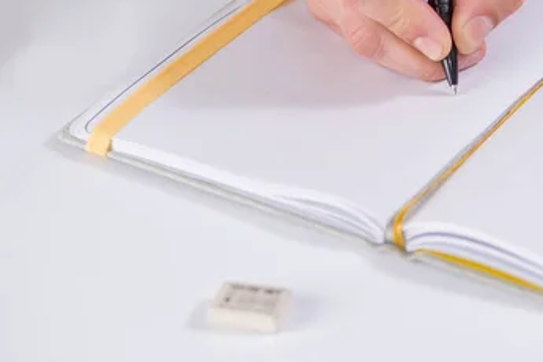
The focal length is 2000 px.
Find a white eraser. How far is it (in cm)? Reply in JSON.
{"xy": [249, 307], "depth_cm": 70.4}
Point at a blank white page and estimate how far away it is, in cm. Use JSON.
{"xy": [359, 101], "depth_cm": 78.1}
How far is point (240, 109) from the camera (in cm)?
77.9
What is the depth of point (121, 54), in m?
0.830
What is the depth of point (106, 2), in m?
0.862
